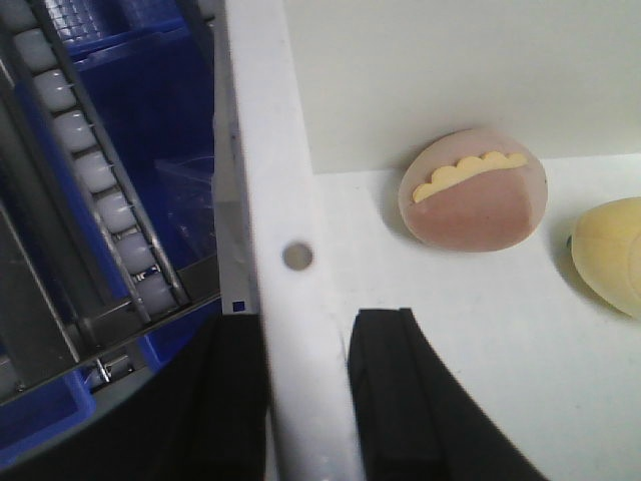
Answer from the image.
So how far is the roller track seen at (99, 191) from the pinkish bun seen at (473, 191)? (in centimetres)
29.2
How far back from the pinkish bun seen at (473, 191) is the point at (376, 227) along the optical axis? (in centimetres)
4.4
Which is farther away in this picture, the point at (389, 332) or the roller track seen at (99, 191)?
roller track seen at (99, 191)
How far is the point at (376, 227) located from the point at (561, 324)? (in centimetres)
13.9
